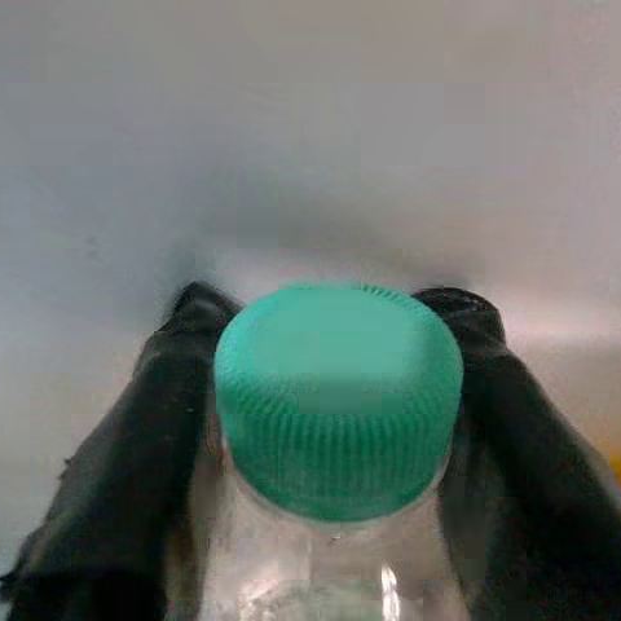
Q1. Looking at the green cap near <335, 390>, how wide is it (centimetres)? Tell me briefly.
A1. Around 3.1 centimeters across.

